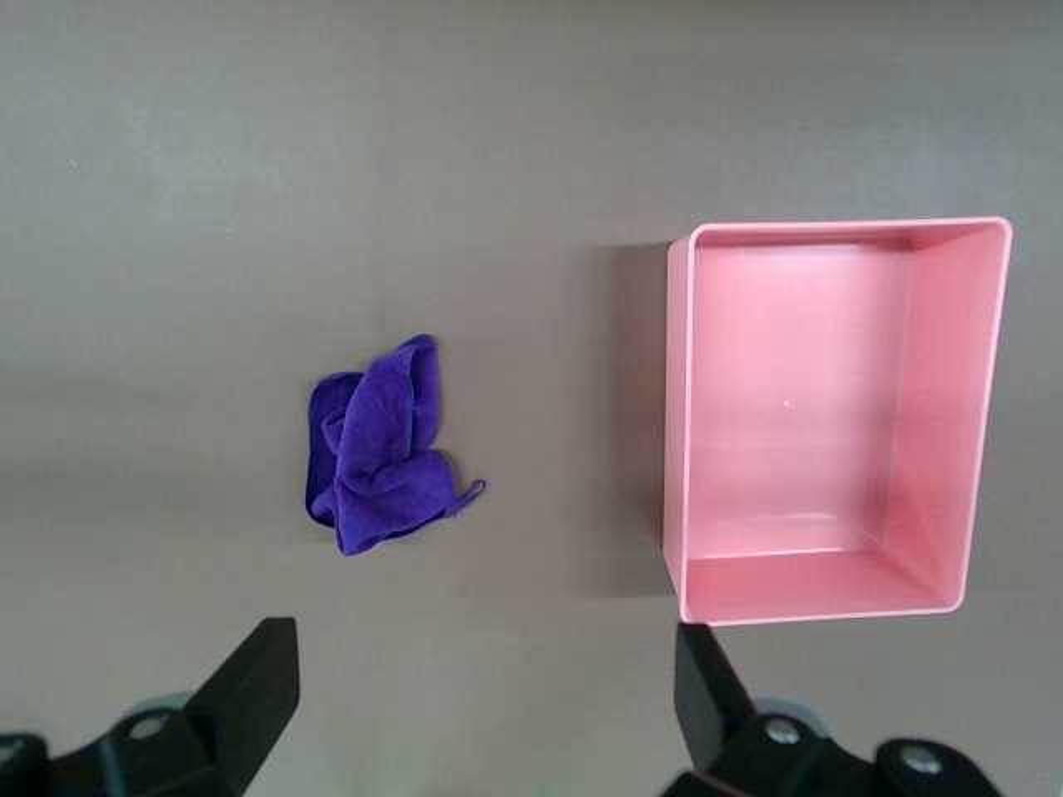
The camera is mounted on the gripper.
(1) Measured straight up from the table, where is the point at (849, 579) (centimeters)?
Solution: 5.1cm
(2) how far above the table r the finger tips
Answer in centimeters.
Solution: 42.1cm
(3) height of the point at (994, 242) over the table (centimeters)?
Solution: 9.3cm
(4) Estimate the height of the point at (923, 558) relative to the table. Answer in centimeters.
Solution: 5.6cm
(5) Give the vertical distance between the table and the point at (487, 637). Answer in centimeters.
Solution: 0.0cm
